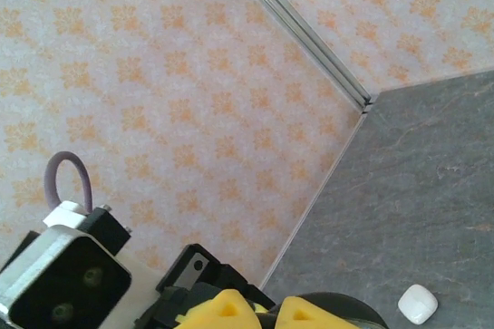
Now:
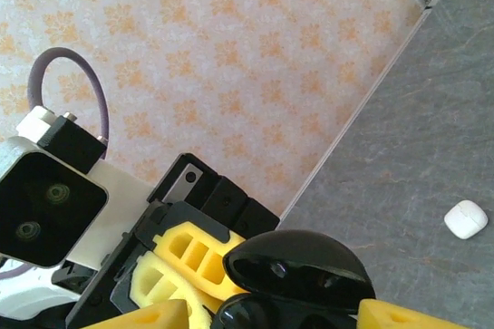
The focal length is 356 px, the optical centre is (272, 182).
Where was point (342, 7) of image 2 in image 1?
[289, 114]
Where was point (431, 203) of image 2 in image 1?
[385, 290]
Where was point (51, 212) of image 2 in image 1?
moved
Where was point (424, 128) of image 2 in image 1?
[371, 217]
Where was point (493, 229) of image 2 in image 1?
[444, 312]
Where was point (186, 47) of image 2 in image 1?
[144, 151]
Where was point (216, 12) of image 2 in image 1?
[174, 120]
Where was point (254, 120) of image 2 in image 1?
[212, 217]
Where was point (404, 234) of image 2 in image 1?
hidden
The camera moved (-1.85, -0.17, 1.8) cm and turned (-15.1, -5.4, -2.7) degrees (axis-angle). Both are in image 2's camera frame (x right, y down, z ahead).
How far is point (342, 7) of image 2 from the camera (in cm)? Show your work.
In image 1: (289, 114)
Lens distortion: small
With the camera's turn undone = (289, 114) rotated by (15.1, 5.4, 2.7) degrees = (332, 10)
Disparity in x = 332 - 342 = -10 px
Pixels from centre = 332 - 272 = 60 px
Depth = (focal length · move right - pixels from centre · move ahead) / disparity = (356 · (-1.85) - 60 · 1.8) / (-10) = (-658.6 - 108) / (-10) = -766.6 / (-10) = 76.7 cm
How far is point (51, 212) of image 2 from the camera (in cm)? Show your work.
In image 1: it moved, so can't triangulate
Estimated depth ≈ 14.3 cm
